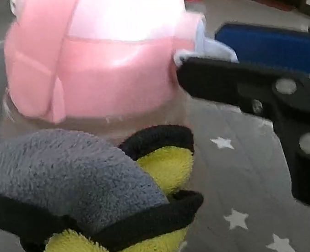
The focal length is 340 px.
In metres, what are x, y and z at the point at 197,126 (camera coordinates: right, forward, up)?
(0.049, 0.396, 0.000)

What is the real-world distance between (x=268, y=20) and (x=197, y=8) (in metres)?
0.82

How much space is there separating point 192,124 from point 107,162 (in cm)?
30.2

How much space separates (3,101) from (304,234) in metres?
0.35

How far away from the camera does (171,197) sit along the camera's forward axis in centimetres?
11.2

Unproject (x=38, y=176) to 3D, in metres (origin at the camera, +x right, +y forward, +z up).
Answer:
(-0.034, 0.095, -0.014)

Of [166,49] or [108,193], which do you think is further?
[166,49]

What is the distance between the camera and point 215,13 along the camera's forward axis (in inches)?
136.17

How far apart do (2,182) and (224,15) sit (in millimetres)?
3636

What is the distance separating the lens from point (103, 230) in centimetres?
9.5

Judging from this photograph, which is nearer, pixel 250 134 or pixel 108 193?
pixel 108 193

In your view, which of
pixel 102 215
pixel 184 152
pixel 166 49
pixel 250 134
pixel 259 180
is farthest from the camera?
pixel 250 134

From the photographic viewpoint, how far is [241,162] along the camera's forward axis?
0.35 meters

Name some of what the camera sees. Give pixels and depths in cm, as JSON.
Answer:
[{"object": "pink lid", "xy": [102, 51], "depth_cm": 13.6}]

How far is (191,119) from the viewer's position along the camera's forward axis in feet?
1.33

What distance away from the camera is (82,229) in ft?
0.32

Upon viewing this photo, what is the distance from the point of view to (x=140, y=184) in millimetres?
102

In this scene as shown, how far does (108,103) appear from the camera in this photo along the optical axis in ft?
0.47
